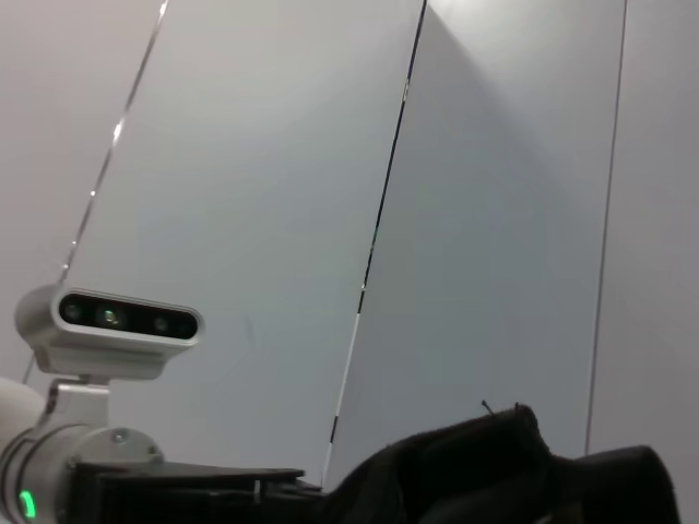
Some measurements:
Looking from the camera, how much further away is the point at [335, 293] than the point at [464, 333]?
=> 13.5 cm
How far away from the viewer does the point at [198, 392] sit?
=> 81.9 cm
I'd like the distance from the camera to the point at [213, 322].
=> 84.0 cm
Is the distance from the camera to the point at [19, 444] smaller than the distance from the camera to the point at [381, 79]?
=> Yes
